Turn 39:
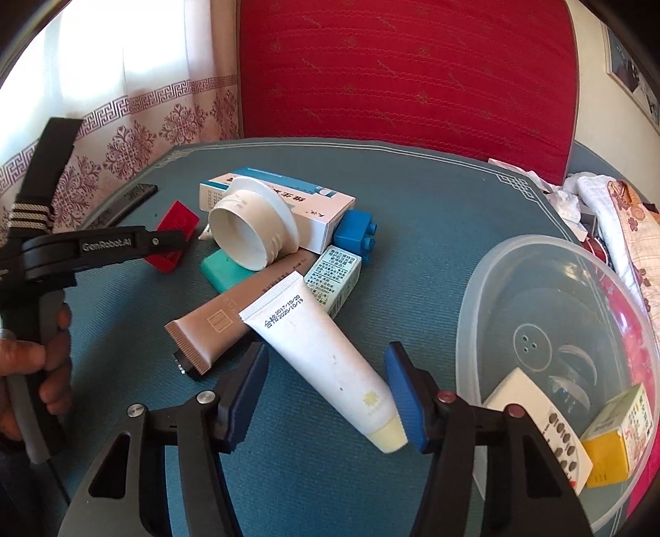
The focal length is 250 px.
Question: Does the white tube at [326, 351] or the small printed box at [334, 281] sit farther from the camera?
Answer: the small printed box

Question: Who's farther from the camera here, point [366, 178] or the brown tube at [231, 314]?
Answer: point [366, 178]

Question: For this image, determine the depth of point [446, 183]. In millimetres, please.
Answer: 294 mm

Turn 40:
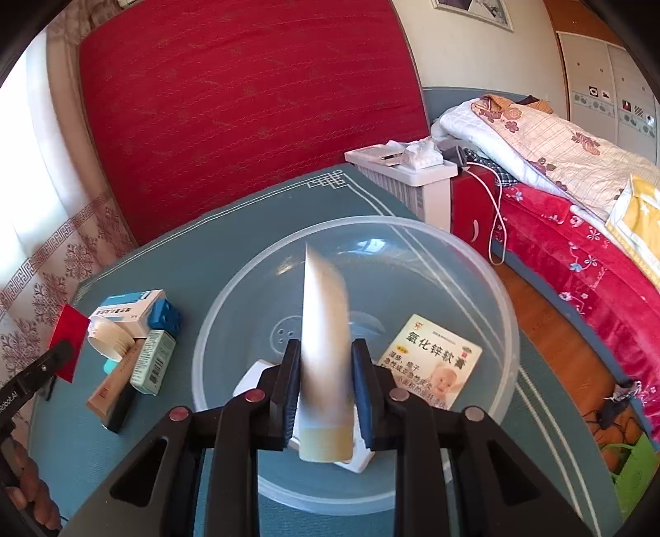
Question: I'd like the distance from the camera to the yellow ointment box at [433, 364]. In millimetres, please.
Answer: 112 mm

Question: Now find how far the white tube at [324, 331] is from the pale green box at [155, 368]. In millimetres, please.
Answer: 194 mm

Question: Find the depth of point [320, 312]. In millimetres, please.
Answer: 113 mm

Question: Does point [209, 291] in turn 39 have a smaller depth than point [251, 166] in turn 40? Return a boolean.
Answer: true

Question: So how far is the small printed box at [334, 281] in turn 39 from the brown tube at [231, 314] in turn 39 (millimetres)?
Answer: 62 mm

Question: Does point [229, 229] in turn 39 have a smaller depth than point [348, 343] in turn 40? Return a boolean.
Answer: false

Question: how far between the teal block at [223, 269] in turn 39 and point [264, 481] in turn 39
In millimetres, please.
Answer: 136 mm

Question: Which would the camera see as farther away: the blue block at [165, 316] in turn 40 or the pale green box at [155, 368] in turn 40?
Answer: the blue block

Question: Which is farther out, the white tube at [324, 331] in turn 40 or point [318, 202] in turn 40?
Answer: point [318, 202] in turn 40

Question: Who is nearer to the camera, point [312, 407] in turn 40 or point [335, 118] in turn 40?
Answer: point [312, 407] in turn 40

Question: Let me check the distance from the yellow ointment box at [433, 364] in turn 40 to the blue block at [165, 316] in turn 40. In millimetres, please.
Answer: 249 mm

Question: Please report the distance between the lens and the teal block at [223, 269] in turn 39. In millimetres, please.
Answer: 169 mm

